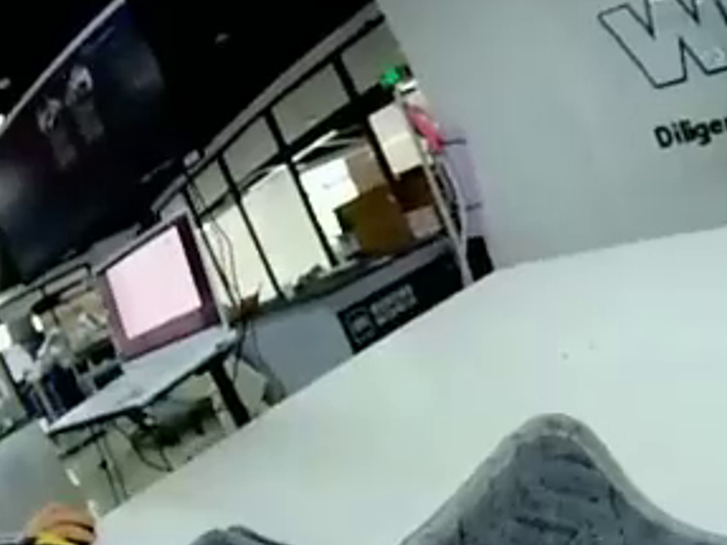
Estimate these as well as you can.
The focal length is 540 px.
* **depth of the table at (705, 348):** 45.7 centimeters.
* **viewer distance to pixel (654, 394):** 41.5 centimeters.
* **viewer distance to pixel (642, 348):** 52.2 centimeters.
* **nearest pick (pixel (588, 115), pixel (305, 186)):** Pixel (588, 115).
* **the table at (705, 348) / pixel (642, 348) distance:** 7.8 centimeters.
